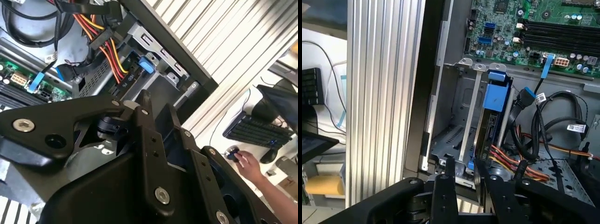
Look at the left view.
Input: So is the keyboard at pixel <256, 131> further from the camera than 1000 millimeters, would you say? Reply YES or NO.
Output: NO.
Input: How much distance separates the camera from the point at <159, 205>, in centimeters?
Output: 5.9 centimeters.
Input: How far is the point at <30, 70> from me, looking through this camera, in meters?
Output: 0.292 meters.
